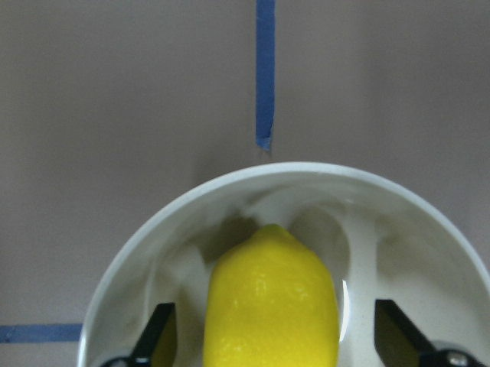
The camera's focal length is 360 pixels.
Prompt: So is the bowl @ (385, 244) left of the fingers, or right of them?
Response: In this image, the bowl sits on the gripper's right.

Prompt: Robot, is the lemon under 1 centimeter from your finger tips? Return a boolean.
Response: false

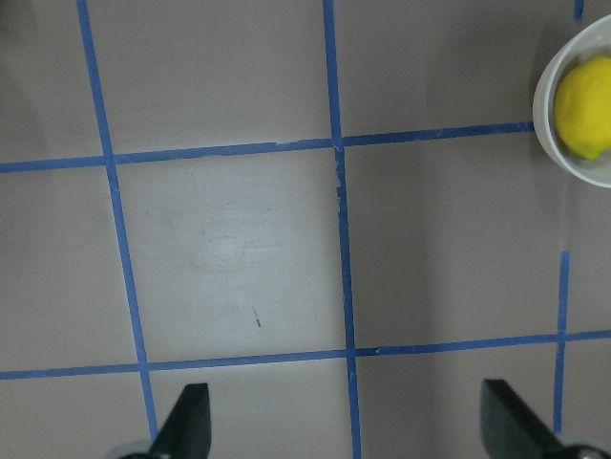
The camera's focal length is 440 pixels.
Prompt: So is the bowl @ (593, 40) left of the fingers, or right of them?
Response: In this image, the bowl sits on the gripper's right.

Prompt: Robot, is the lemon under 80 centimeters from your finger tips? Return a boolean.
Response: true

